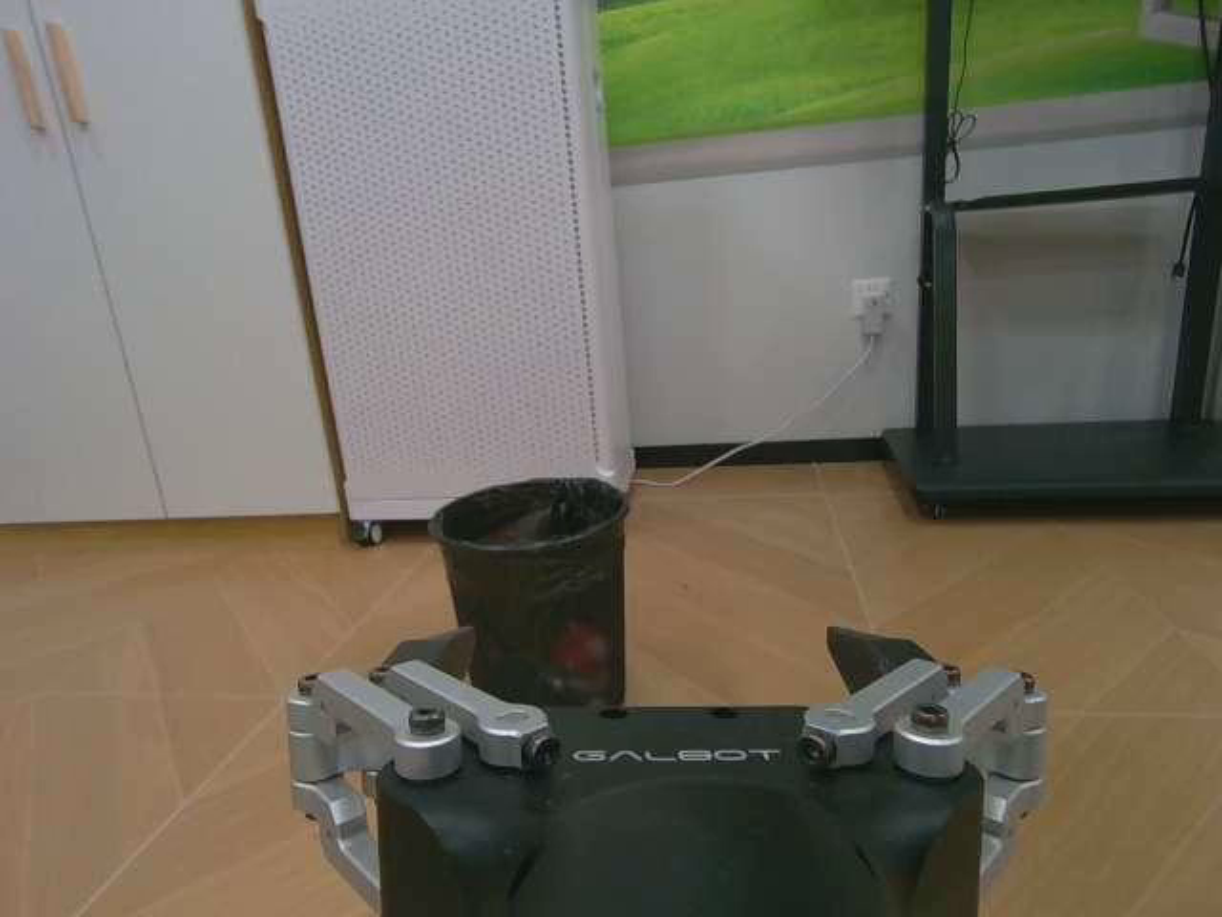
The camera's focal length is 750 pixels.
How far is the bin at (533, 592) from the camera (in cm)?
85.5
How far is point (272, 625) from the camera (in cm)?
124.2
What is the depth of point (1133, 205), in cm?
159.5
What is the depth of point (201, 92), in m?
1.327
